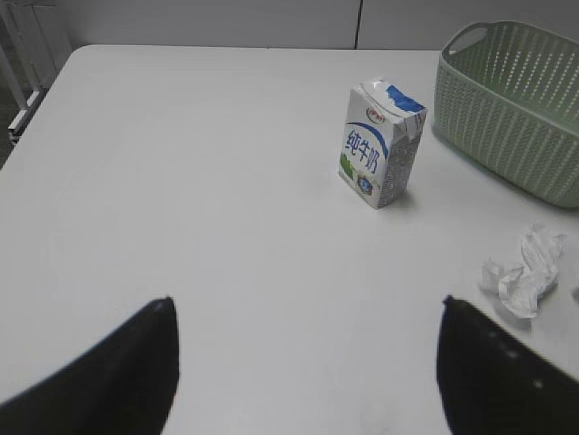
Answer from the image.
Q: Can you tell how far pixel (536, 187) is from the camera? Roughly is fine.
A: 48 centimeters
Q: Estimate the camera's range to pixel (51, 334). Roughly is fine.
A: 38 centimeters
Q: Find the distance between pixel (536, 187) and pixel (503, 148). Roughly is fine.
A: 5 centimeters
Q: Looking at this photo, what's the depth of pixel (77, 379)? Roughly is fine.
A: 8 centimeters
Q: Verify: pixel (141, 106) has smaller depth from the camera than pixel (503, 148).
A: no
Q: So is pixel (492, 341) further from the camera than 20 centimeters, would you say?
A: no
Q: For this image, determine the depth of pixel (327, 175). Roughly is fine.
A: 52 centimeters
